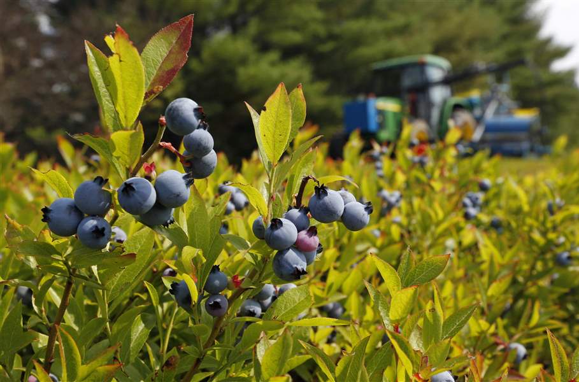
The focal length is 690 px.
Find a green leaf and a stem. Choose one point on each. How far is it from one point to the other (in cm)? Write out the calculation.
Green leaf: pixel (126, 78), depth ≈ 17.5 cm
Stem: pixel (57, 325), depth ≈ 18.3 cm
Difference across the image ≈ 6.8 cm
Depth difference = 18.3 - 17.5 = 0.8 cm
Total distance = sqrt(difference across the image^2 + depth difference^2) = sqrt(6.8^2 + 0.8^2) = 6.8 cm
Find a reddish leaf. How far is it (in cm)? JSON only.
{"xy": [165, 55], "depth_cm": 18.1}
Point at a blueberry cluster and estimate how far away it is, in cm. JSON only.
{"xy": [305, 235], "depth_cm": 18.3}
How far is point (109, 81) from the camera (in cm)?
17.6
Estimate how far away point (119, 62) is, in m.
0.17
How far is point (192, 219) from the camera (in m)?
0.20
